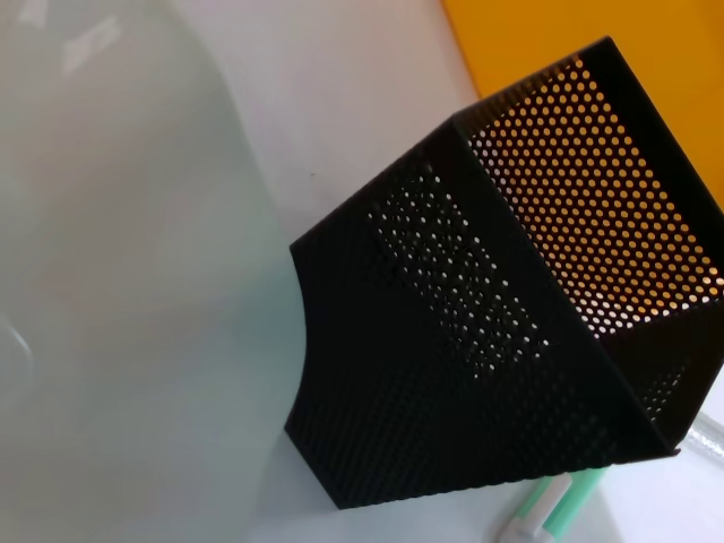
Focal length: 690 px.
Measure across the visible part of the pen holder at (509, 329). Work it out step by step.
True size: about 12.8 cm
Edges: (301, 453), (708, 192)
Apparent size = sqrt((708 - 301)^2 + (453 - 192)^2) = 483 px
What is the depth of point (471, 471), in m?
0.156
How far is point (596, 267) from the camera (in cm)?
19.2
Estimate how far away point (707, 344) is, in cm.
15.5
